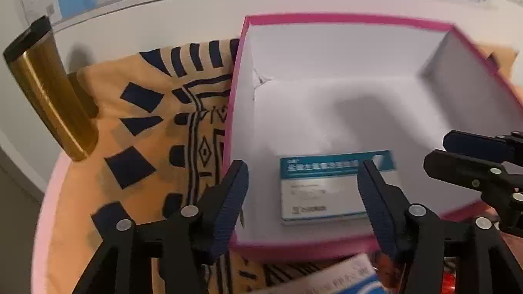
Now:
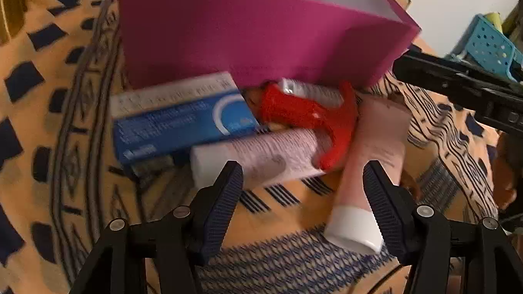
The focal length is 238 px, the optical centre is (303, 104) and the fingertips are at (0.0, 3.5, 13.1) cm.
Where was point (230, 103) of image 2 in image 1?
[369, 293]
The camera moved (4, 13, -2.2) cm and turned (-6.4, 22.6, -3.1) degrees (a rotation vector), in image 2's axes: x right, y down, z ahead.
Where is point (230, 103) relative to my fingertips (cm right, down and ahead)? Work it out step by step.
Match in image 1: (369, 293)
Lens distortion: too large to triangulate
Depth ≈ 17.9 cm
Right of the camera = (x − centre x) × depth ÷ focal length = (230 − 303) × 17.9 ÷ 238 = -5.5 cm
Down from the camera = (y − centre y) × depth ÷ focal length = (103 − 104) × 17.9 ÷ 238 = -0.1 cm
From the fingertips = (right, down, depth) − fingertips = (-5.5, -0.1, 17.9) − (0.0, 3.5, 13.1) = (-5.5, -3.6, 4.8) cm
If I closed now, would that point be between the fingertips? no
